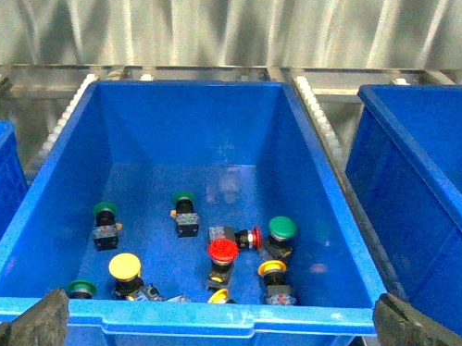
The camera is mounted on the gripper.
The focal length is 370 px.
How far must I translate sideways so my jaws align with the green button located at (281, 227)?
133 mm to the right
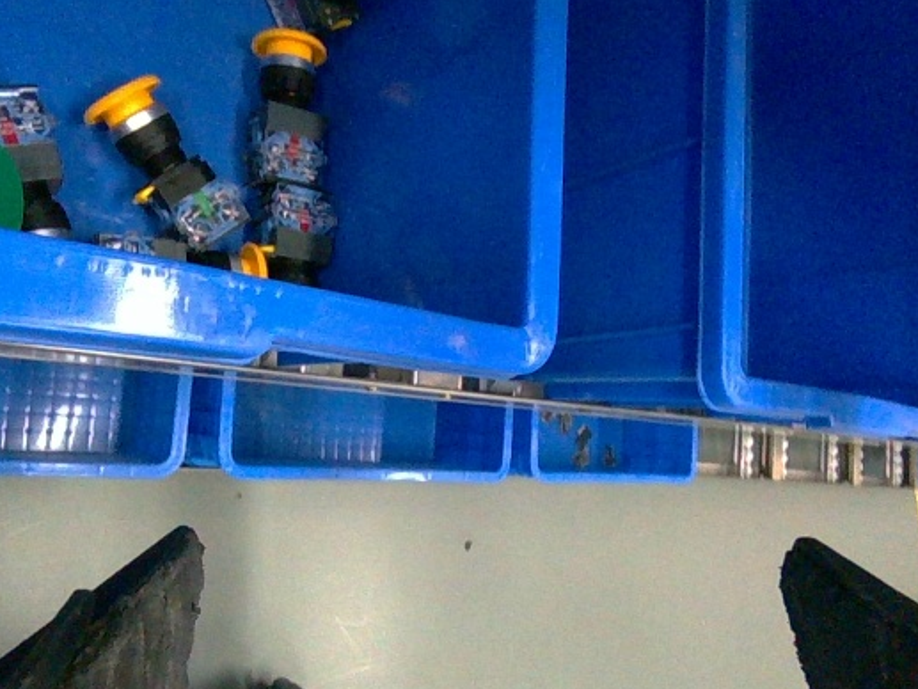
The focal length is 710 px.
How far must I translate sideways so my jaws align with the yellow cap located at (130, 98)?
141 mm to the left
